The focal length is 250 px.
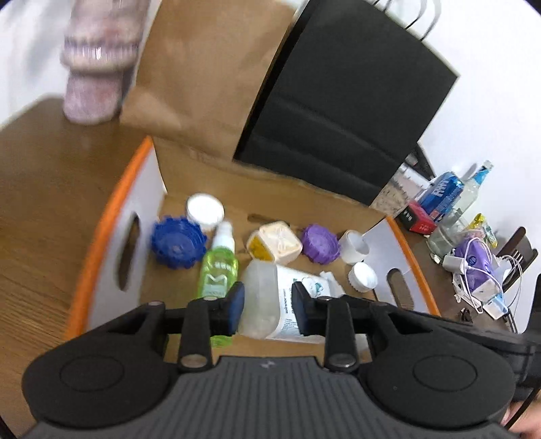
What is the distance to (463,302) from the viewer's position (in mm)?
427

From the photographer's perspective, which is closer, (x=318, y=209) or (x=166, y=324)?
(x=166, y=324)

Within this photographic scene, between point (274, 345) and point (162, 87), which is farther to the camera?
point (162, 87)

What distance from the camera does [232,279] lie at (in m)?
0.204

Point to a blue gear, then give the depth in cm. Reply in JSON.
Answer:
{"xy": [178, 241], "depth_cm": 21.7}

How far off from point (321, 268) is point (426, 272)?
281mm

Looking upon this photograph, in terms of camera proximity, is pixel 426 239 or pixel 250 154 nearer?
pixel 250 154

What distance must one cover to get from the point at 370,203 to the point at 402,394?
44.1 centimetres

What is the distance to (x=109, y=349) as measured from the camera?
5.6cm

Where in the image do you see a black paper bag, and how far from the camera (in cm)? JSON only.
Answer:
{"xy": [338, 111], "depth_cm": 32.6}

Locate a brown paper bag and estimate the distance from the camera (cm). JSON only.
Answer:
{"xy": [203, 71], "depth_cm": 30.7}

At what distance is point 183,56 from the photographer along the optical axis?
0.962 ft

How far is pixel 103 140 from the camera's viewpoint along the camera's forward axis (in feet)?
0.951

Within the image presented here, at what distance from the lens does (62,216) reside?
191 millimetres

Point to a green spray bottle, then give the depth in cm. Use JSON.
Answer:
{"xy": [218, 267], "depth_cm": 20.9}

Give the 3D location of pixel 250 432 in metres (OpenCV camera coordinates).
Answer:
(-0.004, 0.040, 0.037)

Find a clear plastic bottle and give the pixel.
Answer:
(274, 301)

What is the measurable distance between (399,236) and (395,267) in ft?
0.143

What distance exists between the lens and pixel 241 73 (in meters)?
0.311

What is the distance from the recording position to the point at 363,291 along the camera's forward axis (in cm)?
30.7

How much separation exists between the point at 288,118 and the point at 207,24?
7.43 inches

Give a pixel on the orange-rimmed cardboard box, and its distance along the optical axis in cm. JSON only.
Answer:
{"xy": [112, 216], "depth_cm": 14.5}

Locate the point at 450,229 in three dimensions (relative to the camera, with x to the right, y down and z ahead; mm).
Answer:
(450, 9, 511)
